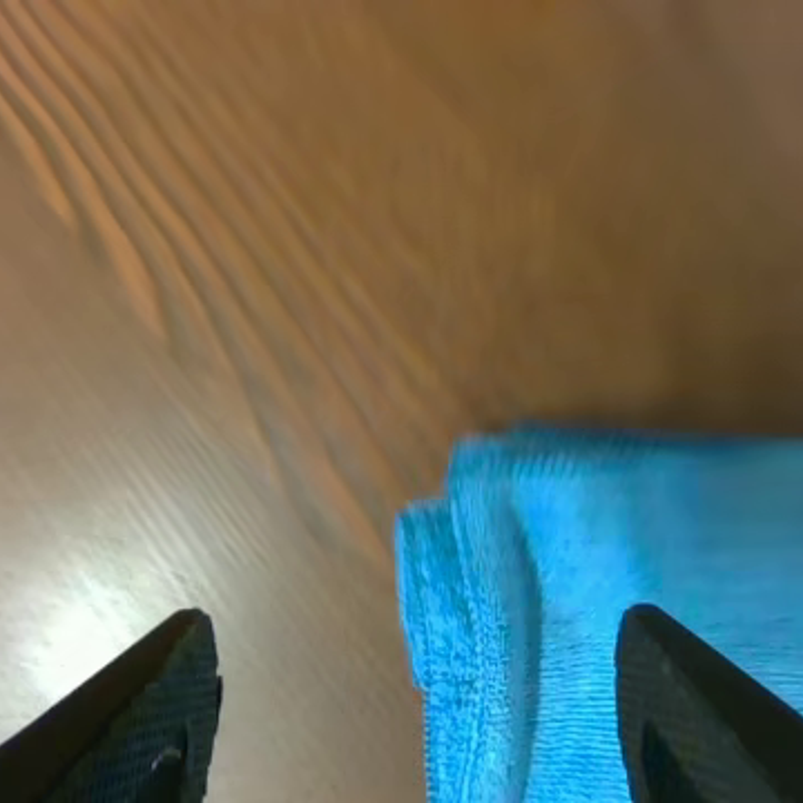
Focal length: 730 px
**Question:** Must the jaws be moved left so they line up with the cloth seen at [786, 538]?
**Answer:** No.

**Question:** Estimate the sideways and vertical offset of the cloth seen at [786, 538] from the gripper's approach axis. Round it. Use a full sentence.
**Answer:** In the gripper's frame, pointing the fingers straight at the cloth seen at [786, 538] calls for a shift of 10 cm right and 5 cm down.

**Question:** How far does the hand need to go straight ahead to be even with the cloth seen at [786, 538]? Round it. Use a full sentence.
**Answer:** Along the tool axis, the cloth seen at [786, 538] sits beyond the tool tip by 9 cm.

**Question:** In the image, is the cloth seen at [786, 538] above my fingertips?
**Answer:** Yes.

